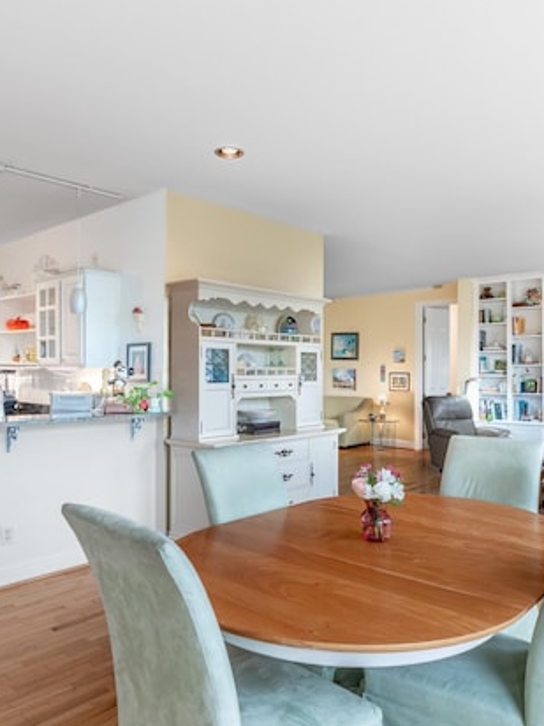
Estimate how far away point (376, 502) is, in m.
1.991
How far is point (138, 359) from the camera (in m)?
4.238
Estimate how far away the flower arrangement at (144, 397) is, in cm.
402.3
